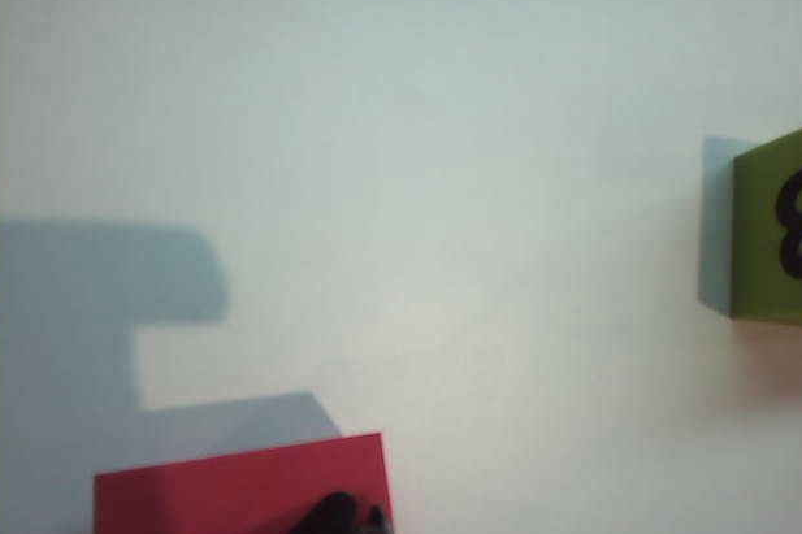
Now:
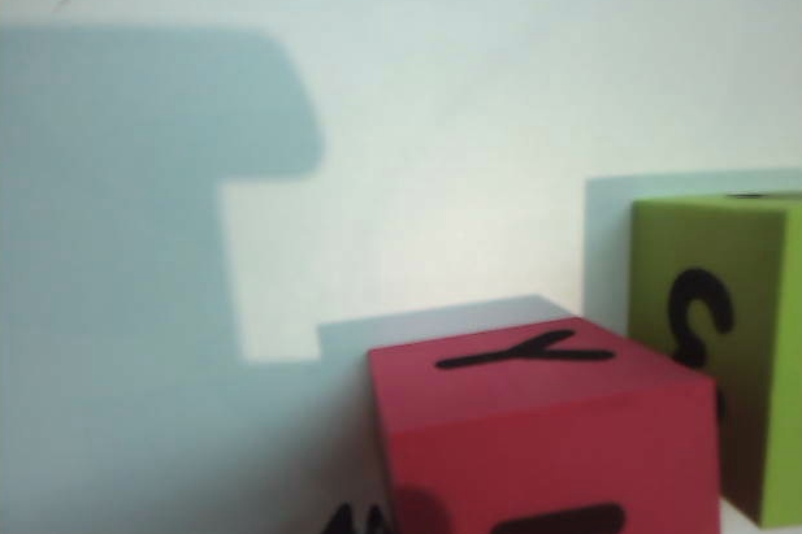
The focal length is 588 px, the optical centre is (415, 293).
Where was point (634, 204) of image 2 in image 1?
[735, 160]
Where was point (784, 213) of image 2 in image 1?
out of view
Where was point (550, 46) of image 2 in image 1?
[683, 43]
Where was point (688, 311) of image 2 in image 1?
[796, 201]
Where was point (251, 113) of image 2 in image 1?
[481, 47]
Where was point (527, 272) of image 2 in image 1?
[661, 193]
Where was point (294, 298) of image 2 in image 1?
[491, 182]
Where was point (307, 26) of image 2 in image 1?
[527, 0]
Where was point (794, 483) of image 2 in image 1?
out of view
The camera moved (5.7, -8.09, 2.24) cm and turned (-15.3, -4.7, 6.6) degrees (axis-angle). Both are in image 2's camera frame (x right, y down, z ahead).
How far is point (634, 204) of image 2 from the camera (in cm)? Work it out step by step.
Same point in image 1: (735, 160)
Lens distortion: small
Corrected for the turn = (735, 160) rotated by (15.3, 4.7, -6.6) degrees = (813, -80)
Shift in y = -80 - 204 = -284 px
Pixels from centre = -80 - 293 = -373 px
Depth = (focal length × move down - pixels from centre × move ahead) / shift = (588 × (-8.09) - (-373) × 2.24) / (-284) = (-4756.92 - (-835.52)) / (-284) = -3921.4 / (-284) = 13.8 cm
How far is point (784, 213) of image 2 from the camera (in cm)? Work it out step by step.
Same point in image 1: out of view, so can't triangulate
Depth by eye ≈ 9.0 cm
